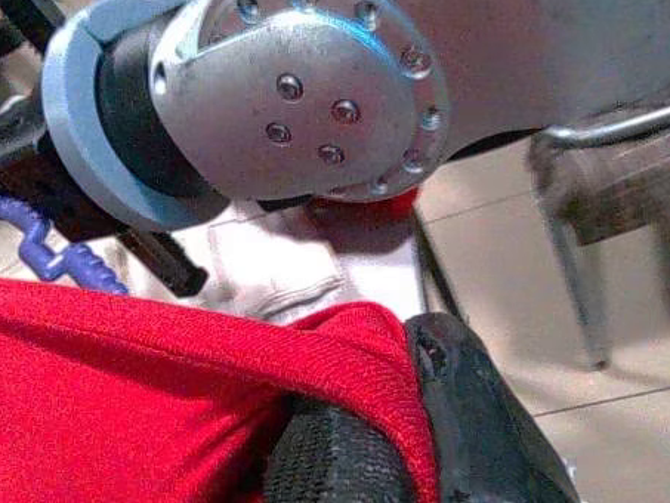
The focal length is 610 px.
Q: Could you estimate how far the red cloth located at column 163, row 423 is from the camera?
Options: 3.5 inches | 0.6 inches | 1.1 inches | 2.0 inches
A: 3.5 inches
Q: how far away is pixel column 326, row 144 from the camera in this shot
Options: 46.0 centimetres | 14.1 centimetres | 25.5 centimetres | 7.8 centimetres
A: 14.1 centimetres
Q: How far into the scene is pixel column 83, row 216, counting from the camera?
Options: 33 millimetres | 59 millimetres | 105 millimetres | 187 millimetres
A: 187 millimetres
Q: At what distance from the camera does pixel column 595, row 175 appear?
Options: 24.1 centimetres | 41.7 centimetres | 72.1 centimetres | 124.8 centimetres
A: 72.1 centimetres
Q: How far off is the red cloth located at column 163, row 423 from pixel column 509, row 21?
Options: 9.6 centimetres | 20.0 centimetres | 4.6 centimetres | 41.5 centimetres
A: 9.6 centimetres
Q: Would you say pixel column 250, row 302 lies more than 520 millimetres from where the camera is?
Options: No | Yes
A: No
